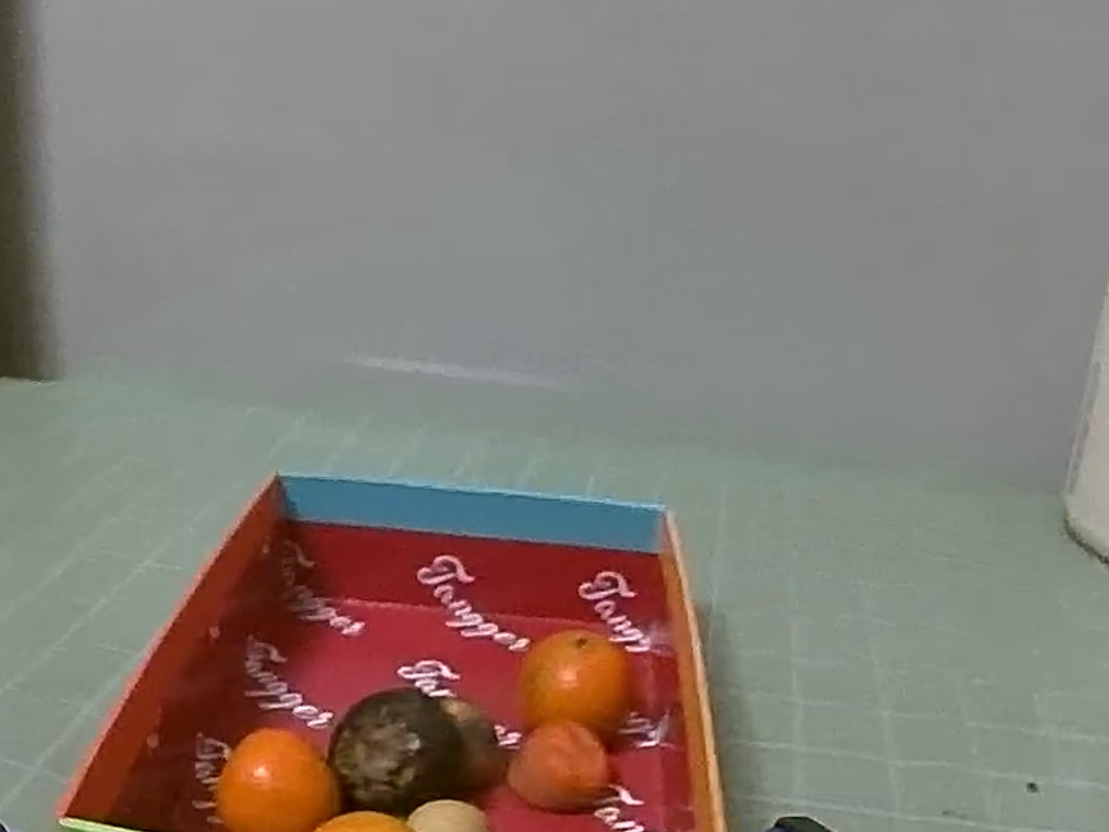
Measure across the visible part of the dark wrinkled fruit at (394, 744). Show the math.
Actual size ≈ 3.8 cm
Endpoints: (376, 693), (416, 805)
Apparent size = √((416 − 376)² + (805 − 693)²) = 119 px
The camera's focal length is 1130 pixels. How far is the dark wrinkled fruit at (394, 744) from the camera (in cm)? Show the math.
Distance from the camera = focal length × actual size / apparent size = 1130 × 3.8 / 119 = 36.1 cm
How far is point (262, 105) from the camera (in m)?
0.724
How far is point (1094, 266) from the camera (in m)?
0.585
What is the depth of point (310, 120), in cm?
71.8
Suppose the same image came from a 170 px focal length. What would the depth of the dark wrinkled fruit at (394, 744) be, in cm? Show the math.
Distance from the camera = focal length × actual size / apparent size = 170 × 3.8 / 119 = 5.4 cm
